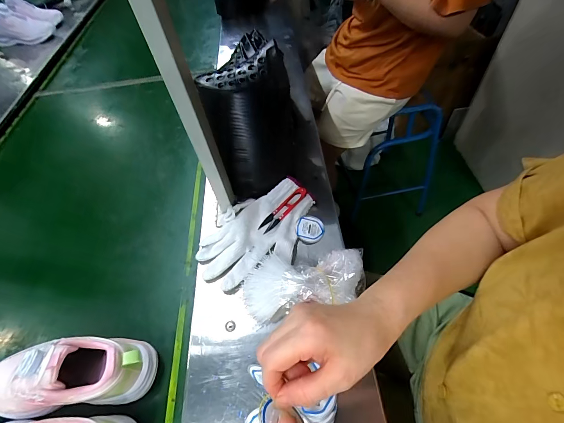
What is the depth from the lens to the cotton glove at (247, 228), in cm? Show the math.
Opposite edges: (199, 262), (314, 201)
Real size across the line of sight ≈ 21.3 cm
Size in the image = √((314 − 199)² + (262 − 201)²) = 130 px
Focal length ≈ 290 px
Depth = focal length × real size / size in the image = 290 × 21.3 / 130 = 47.5 cm
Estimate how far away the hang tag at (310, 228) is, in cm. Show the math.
Opposite edges: (296, 230), (325, 230)
Real size across the line of sight ≈ 4.8 cm
Size in the image = 325 − 296 = 29 px
Depth = focal length × real size / size in the image = 290 × 4.8 / 29 = 48.0 cm
